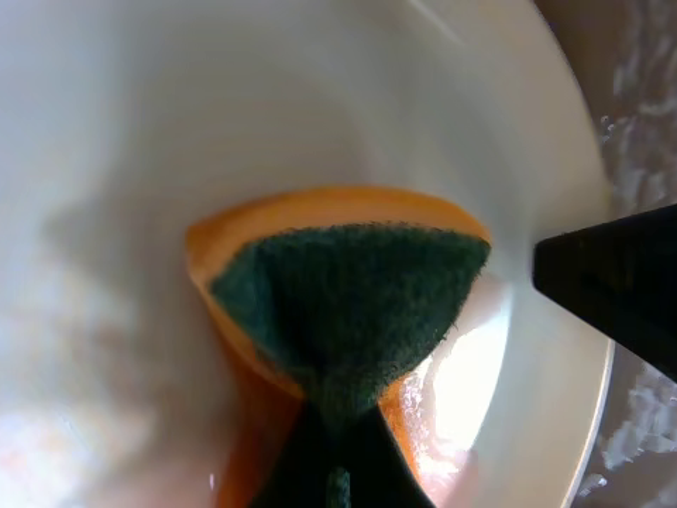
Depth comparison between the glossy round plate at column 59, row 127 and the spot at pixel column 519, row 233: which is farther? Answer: the spot at pixel column 519, row 233
